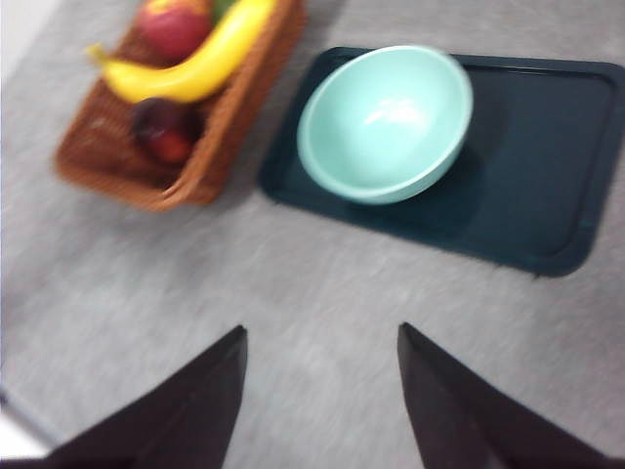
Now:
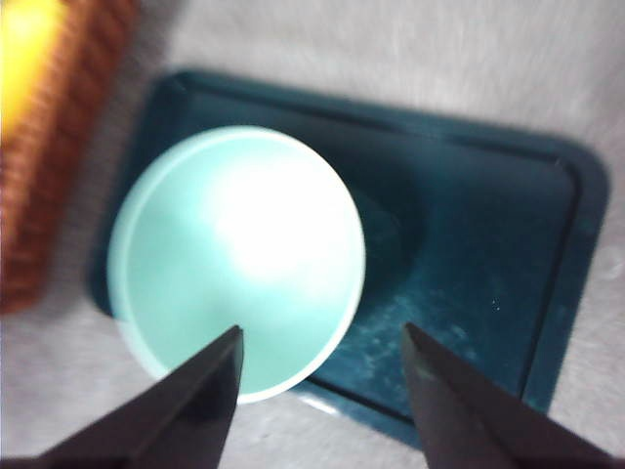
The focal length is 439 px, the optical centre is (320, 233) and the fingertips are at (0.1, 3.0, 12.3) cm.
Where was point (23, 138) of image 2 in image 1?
[242, 69]
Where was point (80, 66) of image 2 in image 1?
[276, 39]
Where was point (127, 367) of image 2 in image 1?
[280, 235]
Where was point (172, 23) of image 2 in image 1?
[329, 25]
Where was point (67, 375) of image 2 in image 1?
[233, 245]
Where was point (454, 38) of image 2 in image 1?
[527, 17]
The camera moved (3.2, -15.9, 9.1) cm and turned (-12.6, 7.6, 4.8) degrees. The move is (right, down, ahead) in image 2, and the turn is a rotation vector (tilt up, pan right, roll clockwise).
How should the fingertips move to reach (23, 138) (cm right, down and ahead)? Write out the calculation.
Match in image 1: (242, 69)
Lens distortion: small
With the camera's turn undone = (242, 69) rotated by (12.6, -7.6, -4.8) degrees = (146, -51)
Shift in y = -51 - 138 = -189 px
Pixels from centre = -51 - 233 = -284 px
Depth = (focal length · move down - pixels from centre · move ahead) / shift = (439 · (-15.9) - (-284) · 9.1) / (-189) = (-6980.1 - (-2584.4)) / (-189) = -4395.7 / (-189) = 23.3 cm
Right of the camera ≈ -15.6 cm
Down from the camera ≈ -5.0 cm
From the fingertips = (right, down, depth) - fingertips = (-15.6, -5.0, 23.3) - (0.1, 3.0, 12.3) = (-15.7, -8.0, 11.0) cm
Would closing now pinch that exact spot? no
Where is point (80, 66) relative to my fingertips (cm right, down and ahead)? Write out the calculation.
Match in image 1: (276, 39)
Lens distortion: small
With the camera's turn undone = (276, 39) rotated by (12.6, -7.6, -4.8) degrees = (182, -91)
Shift in y = -91 - 66 = -157 px
Pixels from centre = -91 - 233 = -324 px
Depth = (focal length · move down - pixels from centre · move ahead) / shift = (439 · (-15.9) - (-324) · 9.1) / (-157) = (-6980.1 - (-2948.4)) / (-157) = -4031.7 / (-157) = 25.7 cm
Right of the camera ≈ -13.9 cm
Down from the camera ≈ -9.7 cm
From the fingertips = (right, down, depth) - fingertips = (-13.9, -9.7, 25.7) - (0.1, 3.0, 12.3) = (-14.0, -12.7, 13.4) cm
Would closing now pinch that exact spot? no
